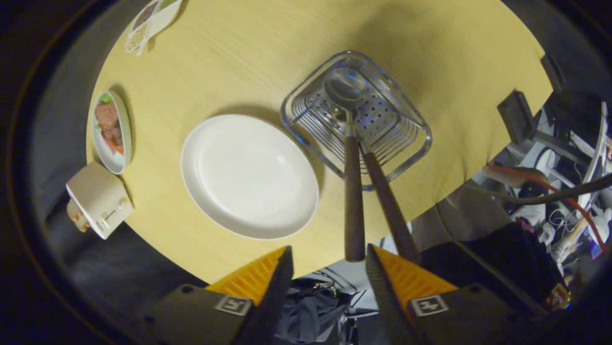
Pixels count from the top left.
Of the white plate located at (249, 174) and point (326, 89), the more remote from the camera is the white plate located at (249, 174).
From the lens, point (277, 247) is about 35 centimetres away.
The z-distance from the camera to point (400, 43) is 17 centimetres.
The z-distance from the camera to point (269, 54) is 20 centimetres.
